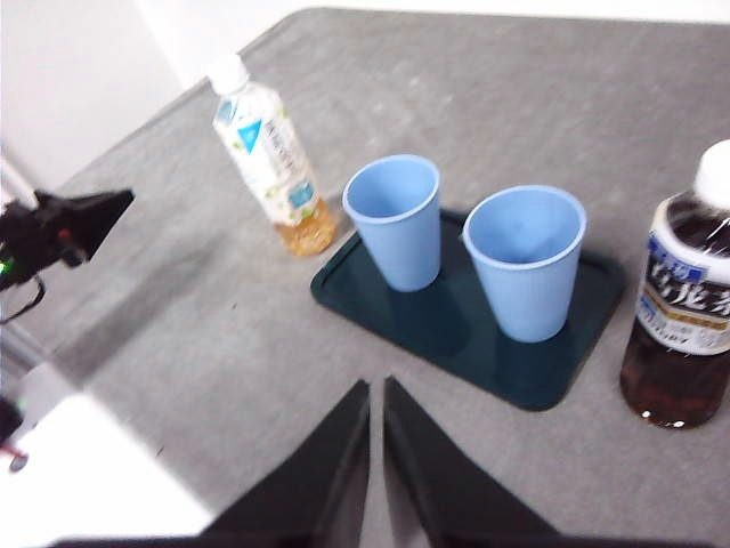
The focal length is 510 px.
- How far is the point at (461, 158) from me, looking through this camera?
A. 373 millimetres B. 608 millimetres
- B
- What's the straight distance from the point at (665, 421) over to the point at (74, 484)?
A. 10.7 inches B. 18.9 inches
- B
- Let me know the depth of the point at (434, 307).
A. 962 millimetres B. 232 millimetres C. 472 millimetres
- C
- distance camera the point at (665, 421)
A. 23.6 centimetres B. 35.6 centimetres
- B
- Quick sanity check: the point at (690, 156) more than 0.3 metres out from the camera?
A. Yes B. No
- A
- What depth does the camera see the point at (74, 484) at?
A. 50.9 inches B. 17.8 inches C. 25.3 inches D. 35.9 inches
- B
